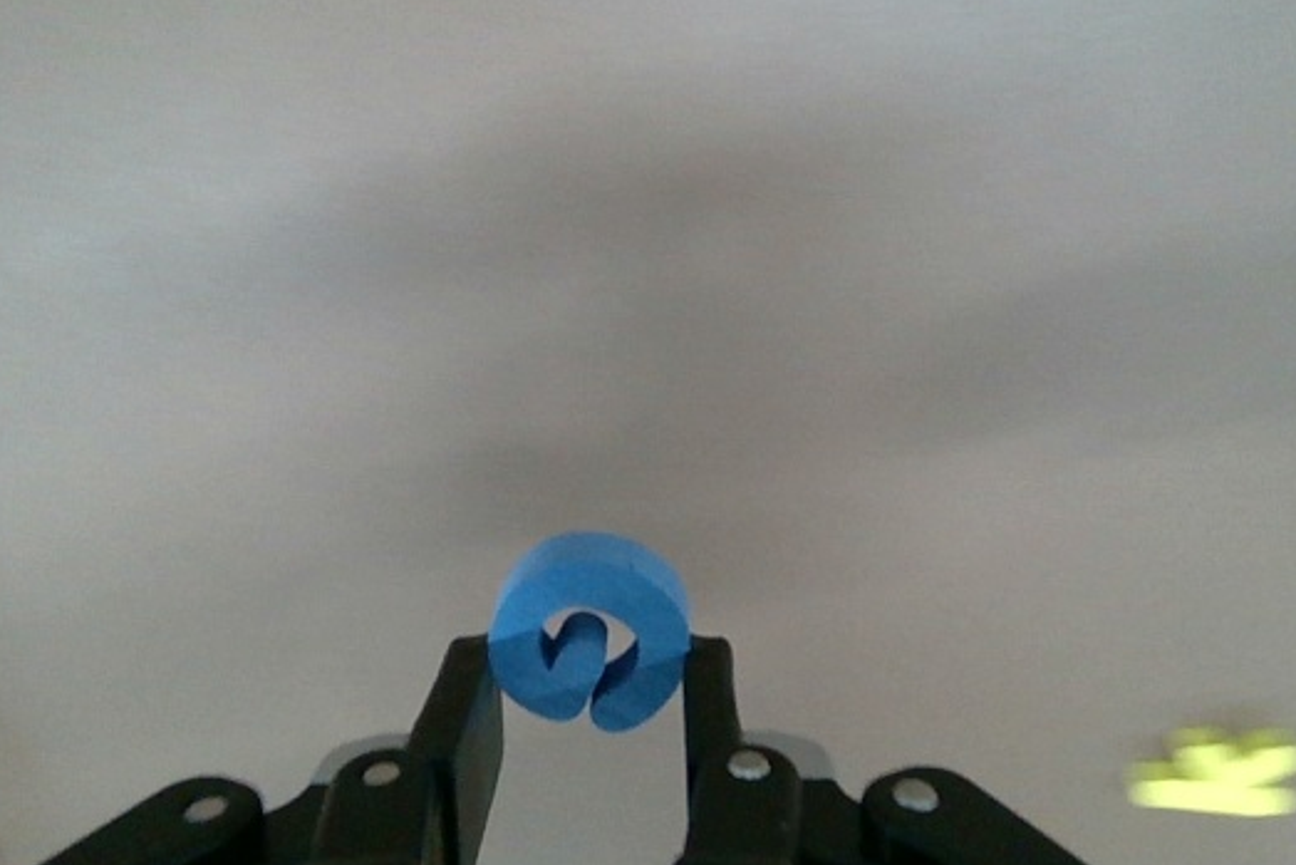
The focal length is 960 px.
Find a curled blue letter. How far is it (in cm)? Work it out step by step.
Position in the image: (591, 625)
Opposite edges: (499, 600), (683, 661)
Size in pixels = √((683 − 499)² + (661 − 600)²) = 194 px
Real size ≈ 3.0 cm
Depth = focal length × real size ÷ size in pixels = 960 × 3.0 ÷ 194 = 14.8 cm
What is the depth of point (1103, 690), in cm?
24.7
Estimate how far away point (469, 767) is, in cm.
13.3
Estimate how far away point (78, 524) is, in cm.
28.7
